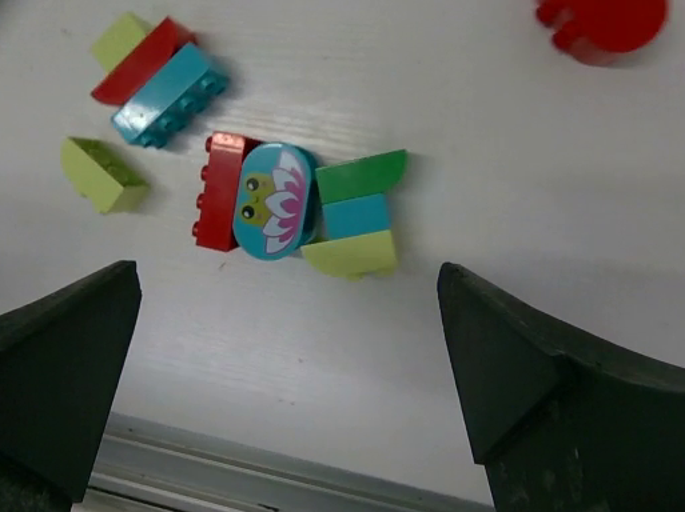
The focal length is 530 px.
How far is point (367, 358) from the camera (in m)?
0.30
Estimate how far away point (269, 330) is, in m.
0.31
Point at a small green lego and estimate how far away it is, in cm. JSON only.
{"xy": [98, 172], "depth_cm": 29.6}
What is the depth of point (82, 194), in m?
0.30
